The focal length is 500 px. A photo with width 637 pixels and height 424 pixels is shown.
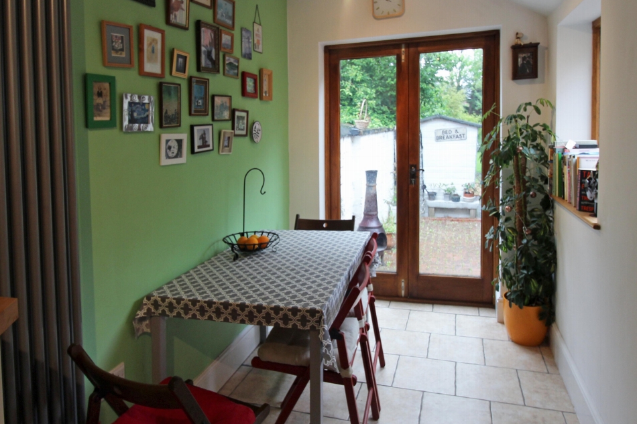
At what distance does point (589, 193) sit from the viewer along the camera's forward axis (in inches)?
94.2

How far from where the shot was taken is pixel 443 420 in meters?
2.43

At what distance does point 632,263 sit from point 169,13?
2.21m

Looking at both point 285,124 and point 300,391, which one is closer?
point 300,391

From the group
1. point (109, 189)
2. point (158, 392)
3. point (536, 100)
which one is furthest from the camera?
point (536, 100)

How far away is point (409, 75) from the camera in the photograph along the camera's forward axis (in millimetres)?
3822

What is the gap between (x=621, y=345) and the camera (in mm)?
1867

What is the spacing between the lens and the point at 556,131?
303 cm

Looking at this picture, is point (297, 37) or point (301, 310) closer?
point (301, 310)

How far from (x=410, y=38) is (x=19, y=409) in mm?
3362

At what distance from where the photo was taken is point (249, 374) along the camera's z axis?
298cm

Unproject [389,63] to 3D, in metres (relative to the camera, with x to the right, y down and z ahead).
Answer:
(0.56, -1.17, 3.87)

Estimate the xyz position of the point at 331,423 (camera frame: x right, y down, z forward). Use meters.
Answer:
(0.07, 1.03, 2.43)

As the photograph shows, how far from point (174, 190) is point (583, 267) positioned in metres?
2.04

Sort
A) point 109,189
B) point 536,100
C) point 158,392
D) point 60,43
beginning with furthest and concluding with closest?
point 536,100 → point 109,189 → point 60,43 → point 158,392

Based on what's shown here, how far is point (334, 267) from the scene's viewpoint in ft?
7.81

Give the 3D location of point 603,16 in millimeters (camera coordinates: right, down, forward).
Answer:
(1258, -864, 2138)

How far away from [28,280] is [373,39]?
2988 mm

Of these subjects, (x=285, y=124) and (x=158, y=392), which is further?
(x=285, y=124)

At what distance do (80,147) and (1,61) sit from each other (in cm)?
45

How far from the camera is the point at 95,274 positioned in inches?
75.7

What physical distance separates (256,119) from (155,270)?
1.40 m

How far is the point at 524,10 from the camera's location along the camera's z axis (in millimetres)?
3346
